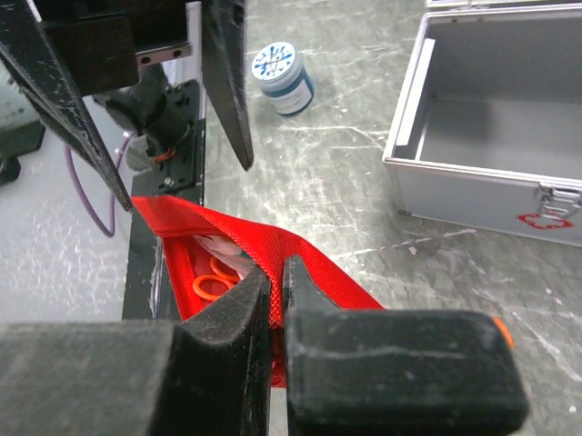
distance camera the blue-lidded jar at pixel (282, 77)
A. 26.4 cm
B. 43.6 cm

B.

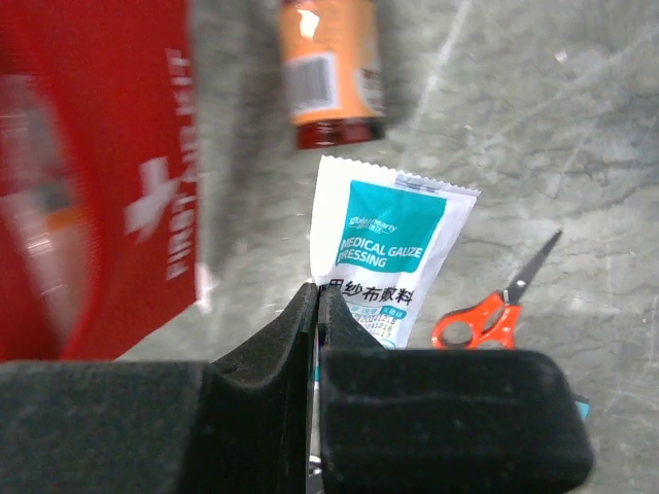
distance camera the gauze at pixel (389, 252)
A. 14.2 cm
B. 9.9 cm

A.

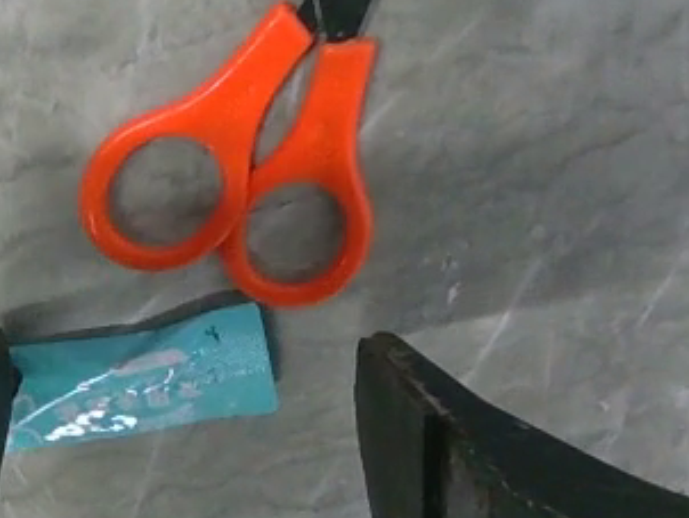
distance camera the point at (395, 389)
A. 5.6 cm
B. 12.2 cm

B.

